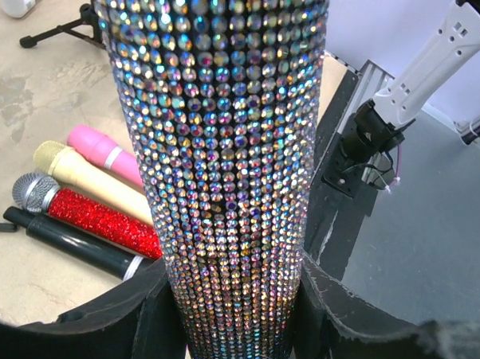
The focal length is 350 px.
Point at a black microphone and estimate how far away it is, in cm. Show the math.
Location: (65, 238)
Endpoints: (71, 255), (81, 231)
Span in the image = sqrt((81 - 71)^2 + (255 - 231)^2) = 26 px
True span ≈ 3.1 cm
Distance = focal length * true span / span in the image = 350 * 3.1 / 26 = 41.7 cm
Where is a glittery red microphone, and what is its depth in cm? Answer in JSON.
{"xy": [40, 197], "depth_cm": 41.5}
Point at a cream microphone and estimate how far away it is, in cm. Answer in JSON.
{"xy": [59, 161], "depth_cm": 44.1}
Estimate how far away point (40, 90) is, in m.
0.519
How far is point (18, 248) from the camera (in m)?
0.420
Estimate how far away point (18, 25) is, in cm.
55.4
